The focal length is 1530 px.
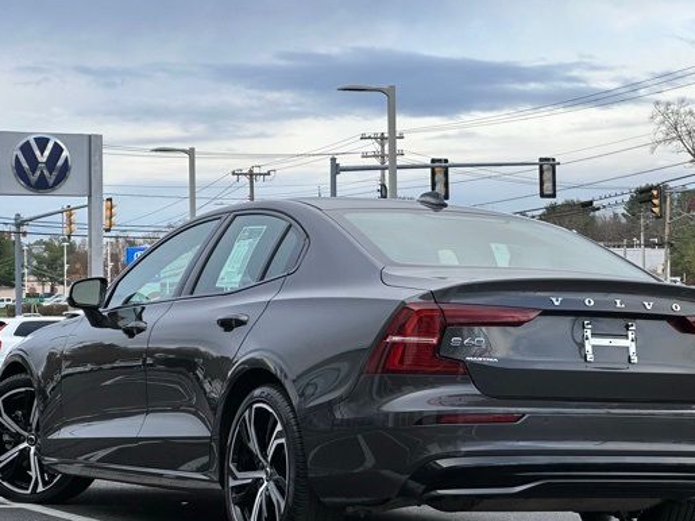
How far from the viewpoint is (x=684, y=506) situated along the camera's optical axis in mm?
6938

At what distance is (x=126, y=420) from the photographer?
7.65 meters

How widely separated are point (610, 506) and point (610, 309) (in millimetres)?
789

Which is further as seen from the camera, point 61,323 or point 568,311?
point 61,323

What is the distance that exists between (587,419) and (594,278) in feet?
1.92

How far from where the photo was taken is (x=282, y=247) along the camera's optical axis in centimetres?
694

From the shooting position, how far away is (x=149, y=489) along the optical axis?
9.62 m

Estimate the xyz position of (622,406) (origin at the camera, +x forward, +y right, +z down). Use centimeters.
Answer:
(587, 106, 56)

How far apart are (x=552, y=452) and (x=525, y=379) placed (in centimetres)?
29

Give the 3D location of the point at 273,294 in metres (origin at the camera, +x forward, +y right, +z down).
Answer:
(6.69, -0.32, 0.15)

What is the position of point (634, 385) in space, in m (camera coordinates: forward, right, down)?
(5.92, 1.12, 0.49)

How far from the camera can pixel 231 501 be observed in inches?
262

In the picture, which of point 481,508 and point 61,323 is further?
point 61,323

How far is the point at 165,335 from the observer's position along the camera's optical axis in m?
7.33

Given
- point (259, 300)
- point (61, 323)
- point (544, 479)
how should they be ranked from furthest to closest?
1. point (61, 323)
2. point (259, 300)
3. point (544, 479)

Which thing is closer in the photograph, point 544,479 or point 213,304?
point 544,479

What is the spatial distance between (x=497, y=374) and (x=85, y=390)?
3.04 metres

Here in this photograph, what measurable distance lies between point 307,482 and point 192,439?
107cm

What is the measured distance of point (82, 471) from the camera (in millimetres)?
8045

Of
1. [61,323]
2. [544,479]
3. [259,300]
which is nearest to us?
[544,479]

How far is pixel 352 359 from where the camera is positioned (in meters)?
5.89

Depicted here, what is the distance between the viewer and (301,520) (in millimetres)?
6143

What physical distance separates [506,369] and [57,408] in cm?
342
